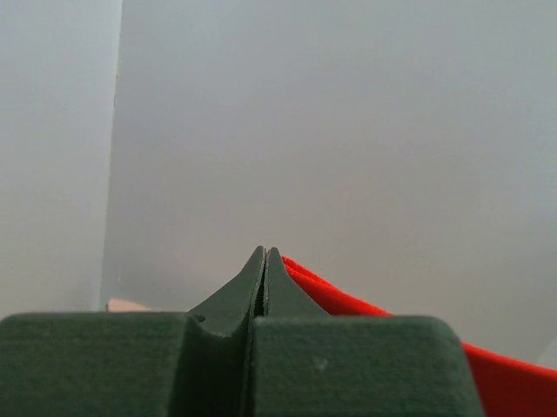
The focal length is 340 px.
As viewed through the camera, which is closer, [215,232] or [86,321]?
[86,321]

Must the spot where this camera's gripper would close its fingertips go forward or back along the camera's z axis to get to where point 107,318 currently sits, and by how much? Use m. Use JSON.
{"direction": "back", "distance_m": 0.115}

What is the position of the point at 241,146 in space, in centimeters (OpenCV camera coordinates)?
(-8.0, -13.6, 69.7)

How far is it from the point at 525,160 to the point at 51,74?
863 millimetres

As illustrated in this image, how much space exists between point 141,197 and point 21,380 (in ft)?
2.51

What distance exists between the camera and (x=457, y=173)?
28.62 inches

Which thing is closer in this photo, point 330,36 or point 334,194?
point 330,36

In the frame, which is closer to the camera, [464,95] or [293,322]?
[293,322]

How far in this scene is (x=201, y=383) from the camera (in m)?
0.04

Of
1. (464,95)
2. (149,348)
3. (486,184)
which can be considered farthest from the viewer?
(486,184)

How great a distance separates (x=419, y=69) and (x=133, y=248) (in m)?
0.72

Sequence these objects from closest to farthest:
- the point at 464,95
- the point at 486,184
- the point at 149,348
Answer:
1. the point at 149,348
2. the point at 464,95
3. the point at 486,184

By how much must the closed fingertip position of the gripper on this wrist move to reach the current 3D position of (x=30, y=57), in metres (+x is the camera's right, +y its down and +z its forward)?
(-0.275, -0.193, 0.229)

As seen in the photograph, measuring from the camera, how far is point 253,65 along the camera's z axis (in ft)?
2.09

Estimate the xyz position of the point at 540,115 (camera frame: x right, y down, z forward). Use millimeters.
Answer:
(525, -196, 682)

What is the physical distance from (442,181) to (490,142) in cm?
12.1

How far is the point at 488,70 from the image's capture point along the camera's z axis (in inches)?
25.43

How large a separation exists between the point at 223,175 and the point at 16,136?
0.38 metres

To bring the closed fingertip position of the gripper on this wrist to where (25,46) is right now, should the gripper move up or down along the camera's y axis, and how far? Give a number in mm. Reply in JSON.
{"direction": "up", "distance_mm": 199}

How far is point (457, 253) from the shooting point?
80.9 centimetres

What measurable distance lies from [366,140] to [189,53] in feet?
1.25

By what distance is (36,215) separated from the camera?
0.47 m

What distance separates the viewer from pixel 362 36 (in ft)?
2.03

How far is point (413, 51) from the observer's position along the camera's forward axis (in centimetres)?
63.1

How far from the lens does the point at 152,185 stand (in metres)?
0.73

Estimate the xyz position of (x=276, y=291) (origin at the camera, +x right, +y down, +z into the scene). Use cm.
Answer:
(-0.1, 2.2, 9.4)

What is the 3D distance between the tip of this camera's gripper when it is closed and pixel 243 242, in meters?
0.65
